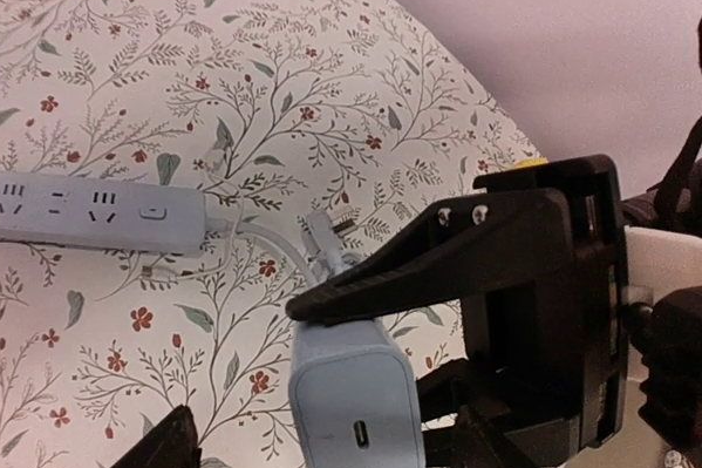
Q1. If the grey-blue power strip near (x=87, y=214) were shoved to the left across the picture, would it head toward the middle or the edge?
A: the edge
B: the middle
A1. A

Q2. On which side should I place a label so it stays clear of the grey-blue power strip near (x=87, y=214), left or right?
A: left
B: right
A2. B

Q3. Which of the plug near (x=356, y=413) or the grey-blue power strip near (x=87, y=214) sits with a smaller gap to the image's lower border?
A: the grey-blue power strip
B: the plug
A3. B

